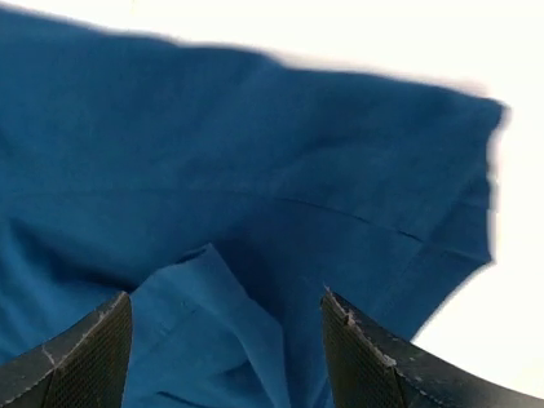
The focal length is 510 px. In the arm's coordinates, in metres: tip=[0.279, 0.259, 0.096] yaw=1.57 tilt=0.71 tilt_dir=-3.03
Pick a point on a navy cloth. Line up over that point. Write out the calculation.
Navy cloth: at (58, 165)
Going straight down, the gripper lands at: (242, 252)
Gap right in the image: about -0.082 m
Gap up in the image: about 0.039 m
Image right, in the arm's axes = (cos(yaw), sin(yaw)) = (cos(1.57), sin(1.57)) = (0.001, 1.000)
Image up, in the arm's axes = (-sin(yaw), cos(yaw)) = (-1.000, 0.001)
Move = gap right * image right + gap up * image up = -0.082 * (0.001, 1.000) + 0.039 * (-1.000, 0.001) = (-0.039, -0.082) m
Goal = tip + move = (0.279, 0.259) + (-0.039, -0.082) = (0.240, 0.177) m
Distance to move = sqrt((-0.039)^2 + (-0.082)^2) = 0.091 m
Lined up to begin with (within 0.02 m)? 0.091 >= 0.02, so no
